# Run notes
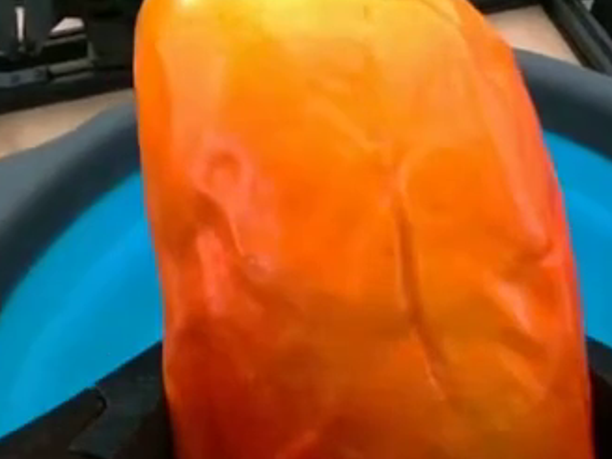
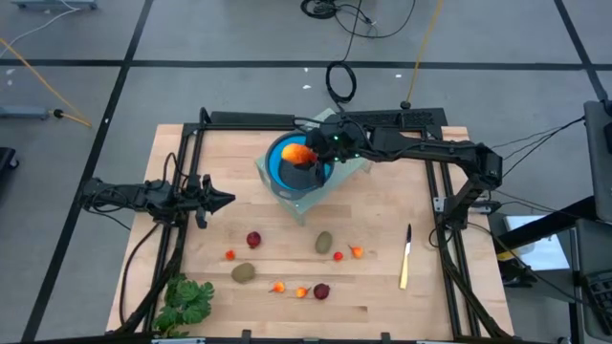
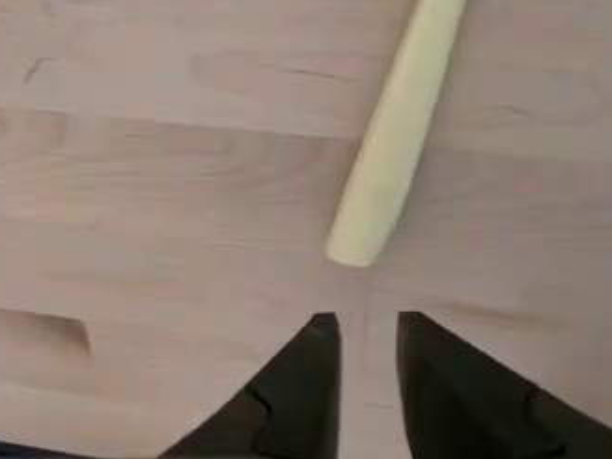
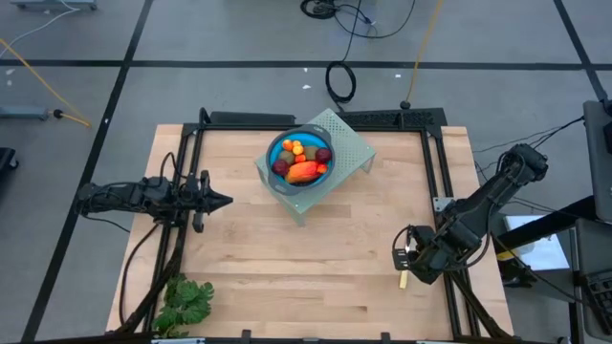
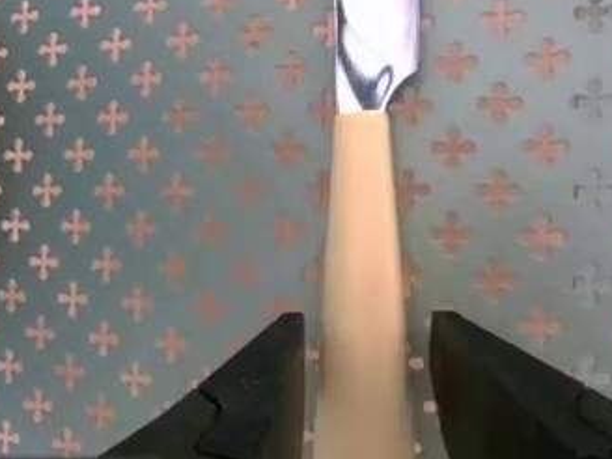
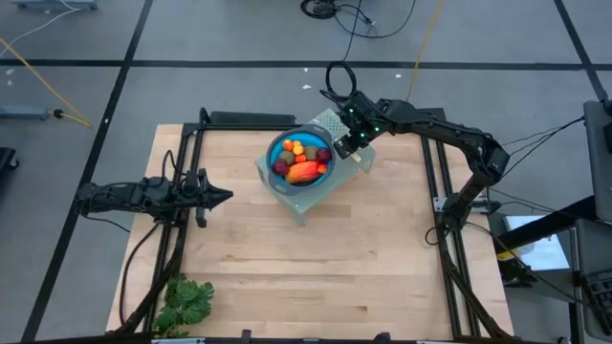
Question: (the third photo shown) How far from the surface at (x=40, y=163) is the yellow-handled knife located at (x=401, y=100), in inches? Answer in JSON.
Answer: {"answer_in": 5.5}

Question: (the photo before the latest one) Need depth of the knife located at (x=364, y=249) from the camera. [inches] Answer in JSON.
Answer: {"answer_in": 4.3}

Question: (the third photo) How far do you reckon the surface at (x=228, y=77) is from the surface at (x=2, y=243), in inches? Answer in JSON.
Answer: {"answer_in": 5.1}

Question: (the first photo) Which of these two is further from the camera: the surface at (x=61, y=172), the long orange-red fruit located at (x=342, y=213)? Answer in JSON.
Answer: {"answer": "surface at (x=61, y=172)"}

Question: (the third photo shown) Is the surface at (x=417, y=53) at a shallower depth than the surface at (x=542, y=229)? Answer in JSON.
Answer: {"answer": true}

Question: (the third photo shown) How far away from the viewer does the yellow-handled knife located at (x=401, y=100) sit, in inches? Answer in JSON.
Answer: {"answer_in": 7.5}

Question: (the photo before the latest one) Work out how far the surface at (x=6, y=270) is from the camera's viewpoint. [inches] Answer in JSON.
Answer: {"answer_in": 5.3}

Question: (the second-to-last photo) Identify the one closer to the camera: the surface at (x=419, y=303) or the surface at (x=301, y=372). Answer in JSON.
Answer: {"answer": "surface at (x=301, y=372)"}

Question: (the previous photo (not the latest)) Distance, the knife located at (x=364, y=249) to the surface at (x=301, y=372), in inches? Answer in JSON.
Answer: {"answer_in": 1.1}

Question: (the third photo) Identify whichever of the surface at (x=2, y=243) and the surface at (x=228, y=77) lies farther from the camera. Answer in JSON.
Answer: {"answer": "surface at (x=2, y=243)"}

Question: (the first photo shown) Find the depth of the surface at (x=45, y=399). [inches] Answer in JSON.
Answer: {"answer_in": 5.1}

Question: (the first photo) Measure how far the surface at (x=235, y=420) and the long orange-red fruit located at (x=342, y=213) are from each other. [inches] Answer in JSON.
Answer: {"answer_in": 1.0}

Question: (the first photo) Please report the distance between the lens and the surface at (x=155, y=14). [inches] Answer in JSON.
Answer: {"answer_in": 2.9}

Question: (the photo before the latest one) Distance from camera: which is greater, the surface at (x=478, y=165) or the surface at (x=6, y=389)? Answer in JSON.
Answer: {"answer": "surface at (x=6, y=389)"}

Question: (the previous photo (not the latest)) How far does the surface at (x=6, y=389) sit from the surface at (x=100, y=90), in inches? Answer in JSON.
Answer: {"answer_in": 2.7}

